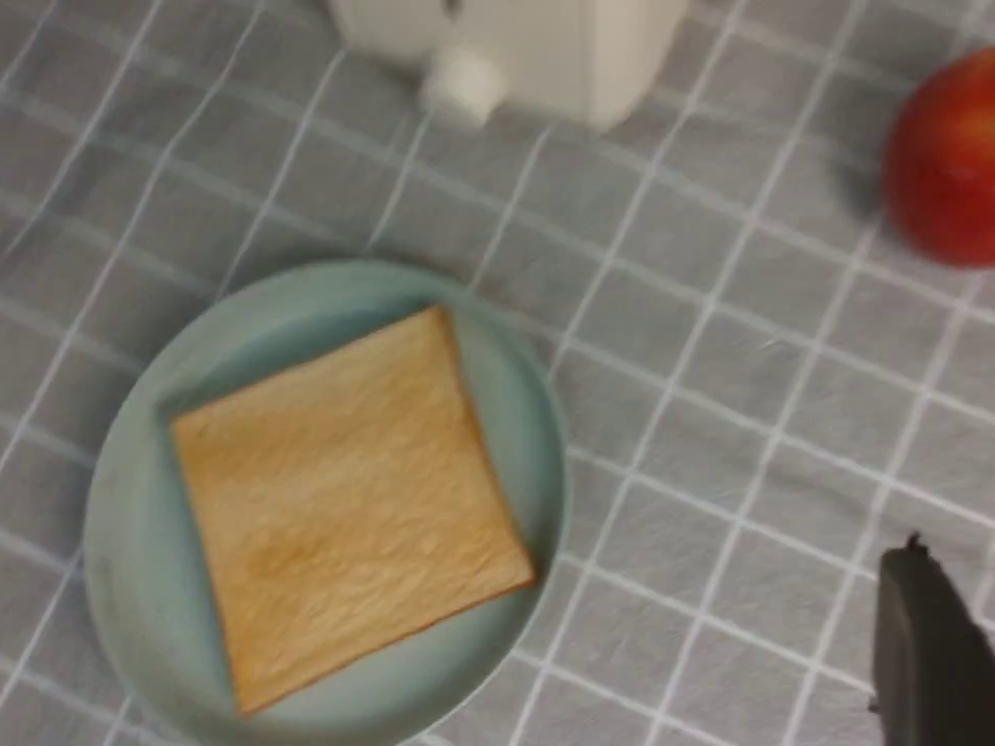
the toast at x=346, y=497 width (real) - 0.109 metres
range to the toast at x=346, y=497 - 0.347 metres
